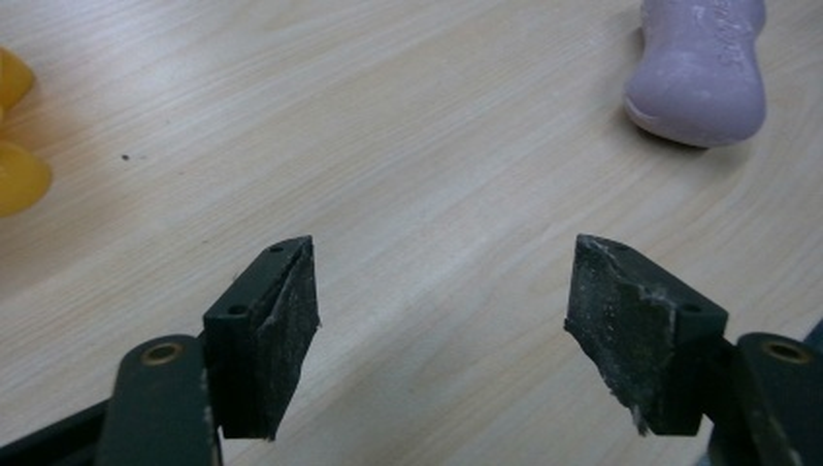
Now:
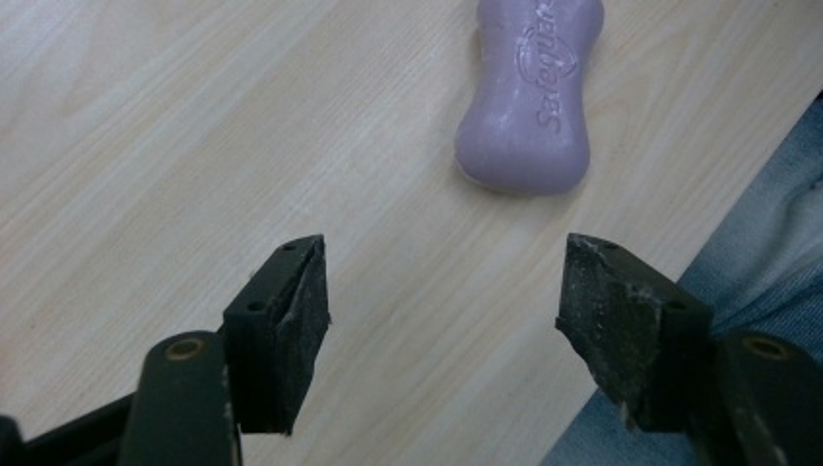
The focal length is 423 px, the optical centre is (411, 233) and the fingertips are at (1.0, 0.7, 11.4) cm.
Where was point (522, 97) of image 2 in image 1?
[702, 43]
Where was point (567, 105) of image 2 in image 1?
[747, 55]
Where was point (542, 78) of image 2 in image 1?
[721, 34]
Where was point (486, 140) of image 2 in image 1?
[666, 71]
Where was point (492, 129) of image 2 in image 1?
[673, 62]
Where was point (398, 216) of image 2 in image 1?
[555, 149]
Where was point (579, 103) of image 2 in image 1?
[756, 61]
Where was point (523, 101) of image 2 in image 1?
[703, 45]
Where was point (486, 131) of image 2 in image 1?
[666, 63]
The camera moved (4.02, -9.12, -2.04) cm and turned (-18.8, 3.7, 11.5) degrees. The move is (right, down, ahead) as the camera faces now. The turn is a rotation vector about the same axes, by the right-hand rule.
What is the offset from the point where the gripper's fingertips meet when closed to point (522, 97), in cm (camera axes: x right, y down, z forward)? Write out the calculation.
Same point in image 1: (702, 43)
Lens distortion: small
Corrected for the turn = (702, 43) rotated by (18.8, -3.7, -11.5) degrees = (666, -217)
Disparity in y = -217 - 97 = -314 px
Pixels from centre = -217 - 233 = -450 px
Depth = (focal length · move down - pixels from centre · move ahead) / disparity = (423 · (-9.12) - (-450) · (-2.04)) / (-314) = (-3857.76 - 918) / (-314) = -4775.76 / (-314) = 15.2 cm
Right of the camera = (x - centre x) · depth / focal length = (522 - 411) · 15.2 / 423 = 4.0 cm
Down from the camera = (y - centre y) · depth / focal length = (97 - 233) · 15.2 / 423 = -4.9 cm
From the fingertips = (right, down, depth) - fingertips = (4.0, -4.9, 15.2) - (1.0, 0.7, 11.4) = (3.0, -5.6, 3.8) cm
Would closing now pinch that exact spot? no
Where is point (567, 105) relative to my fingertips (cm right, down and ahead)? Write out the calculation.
Same point in image 1: (747, 55)
Lens distortion: small
Corrected for the turn = (747, 55) rotated by (18.8, -3.7, -11.5) degrees = (718, -208)
Disparity in y = -208 - 105 = -313 px
Pixels from centre = -208 - 233 = -441 px
Depth = (focal length · move down - pixels from centre · move ahead) / disparity = (423 · (-9.12) - (-441) · (-2.04)) / (-313) = (-3857.76 - 899.64) / (-313) = -4757.4 / (-313) = 15.2 cm
Right of the camera = (x - centre x) · depth / focal length = (567 - 411) · 15.2 / 423 = 5.6 cm
Down from the camera = (y - centre y) · depth / focal length = (105 - 233) · 15.2 / 423 = -4.6 cm
From the fingertips = (right, down, depth) - fingertips = (5.6, -4.6, 15.2) - (1.0, 0.7, 11.4) = (4.6, -5.3, 3.8) cm
Would closing now pinch that exact spot? no
